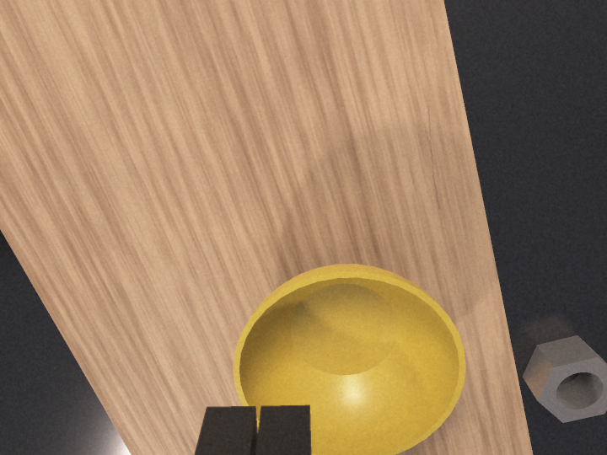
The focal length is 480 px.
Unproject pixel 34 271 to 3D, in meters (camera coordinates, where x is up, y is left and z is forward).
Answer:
(-0.024, 0.146, 0.258)

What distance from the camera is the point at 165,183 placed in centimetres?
23.8

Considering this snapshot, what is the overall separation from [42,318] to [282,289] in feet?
0.500

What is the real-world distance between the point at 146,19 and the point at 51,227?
0.118 m

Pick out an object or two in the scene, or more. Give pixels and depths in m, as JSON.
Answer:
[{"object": "bowl", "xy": [353, 359], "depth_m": 0.268}, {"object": "nut", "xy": [574, 392], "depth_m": 0.269}]

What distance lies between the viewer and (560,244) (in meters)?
0.246

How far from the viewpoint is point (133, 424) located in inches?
11.59

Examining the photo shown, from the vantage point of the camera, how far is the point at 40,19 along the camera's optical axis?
0.698 ft

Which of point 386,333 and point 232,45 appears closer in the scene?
point 232,45

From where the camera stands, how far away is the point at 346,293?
0.253 m

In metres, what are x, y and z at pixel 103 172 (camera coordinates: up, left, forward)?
(0.028, 0.100, 0.237)

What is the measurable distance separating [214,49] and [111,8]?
48mm

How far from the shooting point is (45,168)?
0.237 metres

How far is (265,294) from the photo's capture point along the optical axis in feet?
0.852

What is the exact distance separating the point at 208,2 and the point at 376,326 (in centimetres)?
18.1

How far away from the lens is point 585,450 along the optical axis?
0.294 m

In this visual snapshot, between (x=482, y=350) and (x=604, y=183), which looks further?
(x=482, y=350)

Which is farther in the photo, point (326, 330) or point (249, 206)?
point (326, 330)
